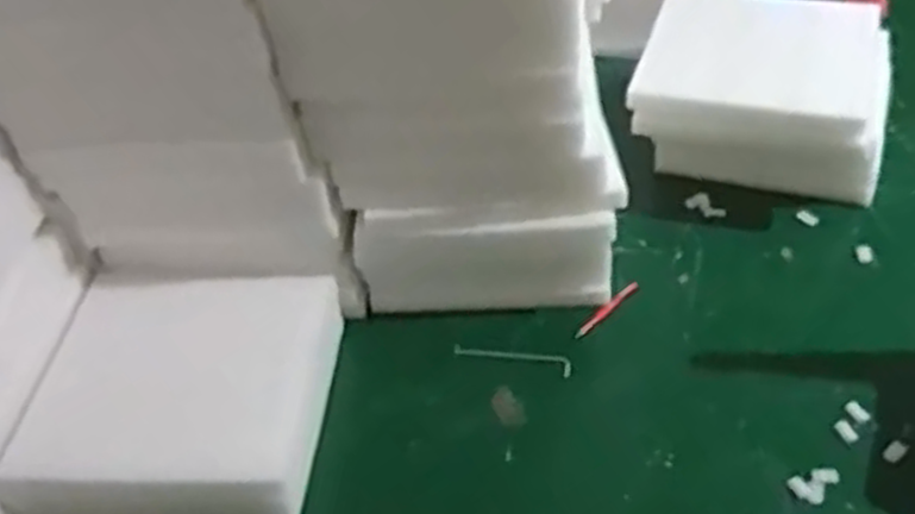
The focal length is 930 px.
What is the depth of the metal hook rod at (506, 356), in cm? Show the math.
Edges: (455, 344), (572, 368)
True size ≈ 16.6 cm
Size in the image = √((572 - 455)² + (368 - 344)²) = 119 px
Depth = focal length × true size / size in the image = 930 × 16.6 / 119 = 129.7 cm
